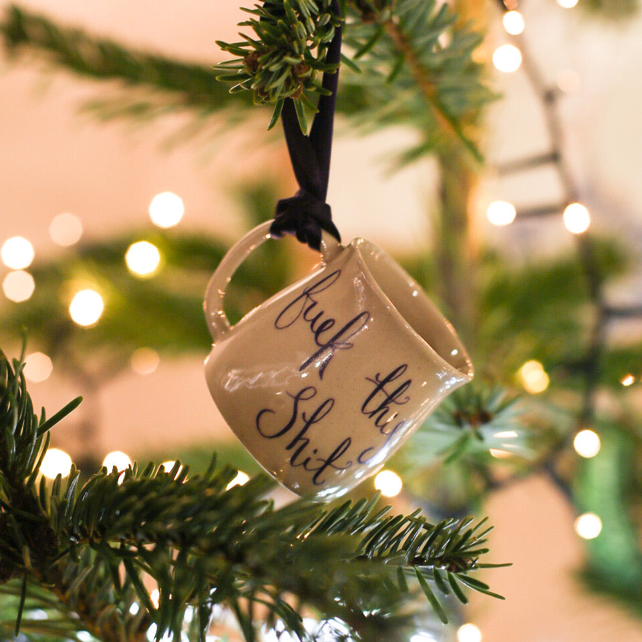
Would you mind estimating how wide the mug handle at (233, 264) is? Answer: approximately 0.019 metres
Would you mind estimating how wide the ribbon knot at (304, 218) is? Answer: approximately 0.016 metres
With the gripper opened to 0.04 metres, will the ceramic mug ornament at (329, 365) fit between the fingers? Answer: no
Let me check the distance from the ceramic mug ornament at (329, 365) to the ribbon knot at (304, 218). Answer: approximately 0.037 metres
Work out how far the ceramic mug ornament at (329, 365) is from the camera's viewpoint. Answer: approximately 0.203 metres
